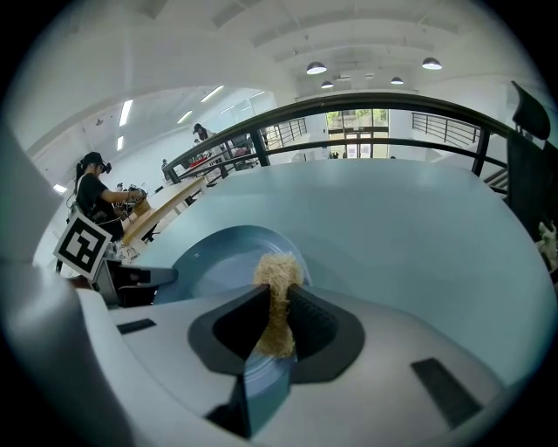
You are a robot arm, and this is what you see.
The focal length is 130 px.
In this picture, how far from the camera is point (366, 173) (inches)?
Approximately 13.6 in.
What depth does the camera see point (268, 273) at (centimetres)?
Approximately 10.9 cm.
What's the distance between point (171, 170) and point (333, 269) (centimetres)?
Approximately 197.4 cm.
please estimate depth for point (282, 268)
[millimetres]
Approximately 110 mm.
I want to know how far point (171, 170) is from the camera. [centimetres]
Approximately 133.1 cm.
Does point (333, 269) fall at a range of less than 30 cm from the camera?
Yes.
